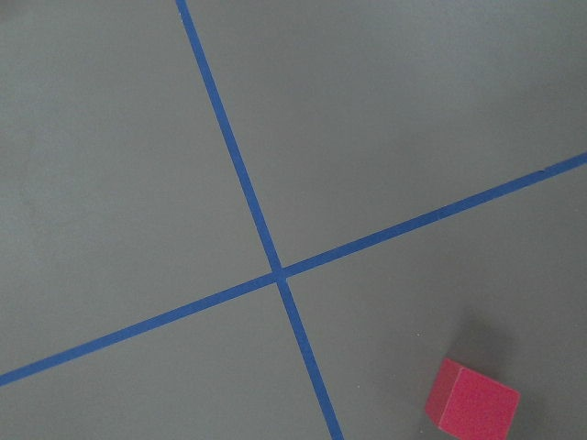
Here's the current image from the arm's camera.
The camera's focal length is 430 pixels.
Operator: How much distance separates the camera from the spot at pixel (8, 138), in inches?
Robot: 17.5
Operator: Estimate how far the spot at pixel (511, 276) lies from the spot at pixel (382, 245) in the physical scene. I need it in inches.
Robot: 4.7
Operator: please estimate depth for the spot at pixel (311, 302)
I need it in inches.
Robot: 15.7
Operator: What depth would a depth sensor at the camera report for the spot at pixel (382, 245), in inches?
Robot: 15.9
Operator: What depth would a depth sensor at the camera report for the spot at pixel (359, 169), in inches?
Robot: 16.4
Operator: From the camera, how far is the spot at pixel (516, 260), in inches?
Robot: 15.5
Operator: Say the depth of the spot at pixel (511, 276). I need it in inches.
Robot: 15.4
